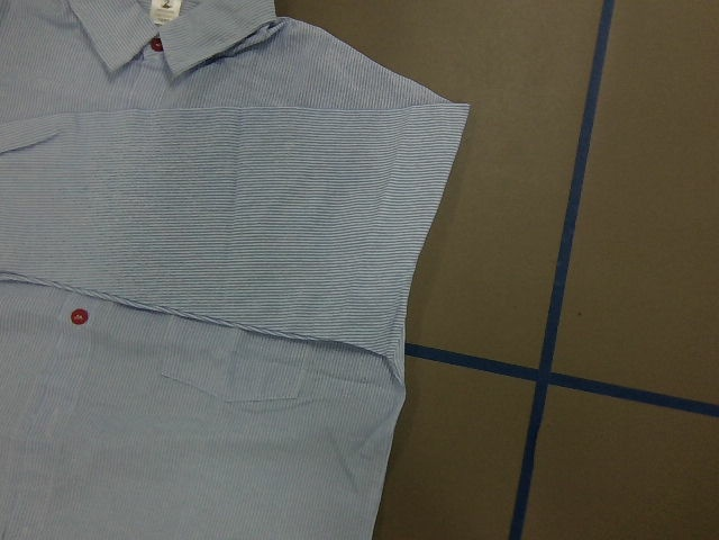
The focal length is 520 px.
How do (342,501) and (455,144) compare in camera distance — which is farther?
(455,144)

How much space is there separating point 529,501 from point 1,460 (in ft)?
1.377

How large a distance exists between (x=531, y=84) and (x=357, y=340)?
26.9 cm

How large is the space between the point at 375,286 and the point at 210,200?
15.5cm

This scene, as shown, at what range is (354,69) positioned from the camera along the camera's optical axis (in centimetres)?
45.3

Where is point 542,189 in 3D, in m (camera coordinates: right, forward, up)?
(0.155, 0.445, 0.067)

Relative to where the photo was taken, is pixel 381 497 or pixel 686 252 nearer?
pixel 381 497

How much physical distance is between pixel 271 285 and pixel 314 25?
0.232m

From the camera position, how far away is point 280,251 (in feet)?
1.413

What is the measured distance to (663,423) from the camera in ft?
1.398

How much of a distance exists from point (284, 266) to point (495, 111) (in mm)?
226

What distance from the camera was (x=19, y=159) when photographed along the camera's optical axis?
431mm

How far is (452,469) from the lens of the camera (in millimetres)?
418

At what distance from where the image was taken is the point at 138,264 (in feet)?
1.391

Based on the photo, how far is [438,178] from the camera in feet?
1.439

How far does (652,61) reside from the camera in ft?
1.508

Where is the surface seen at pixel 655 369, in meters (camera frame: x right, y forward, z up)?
(0.245, 0.431, -0.084)

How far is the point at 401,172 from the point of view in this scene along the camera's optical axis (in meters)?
0.441

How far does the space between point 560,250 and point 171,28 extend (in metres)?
0.381

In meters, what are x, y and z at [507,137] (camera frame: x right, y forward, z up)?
(0.127, 0.450, 0.113)
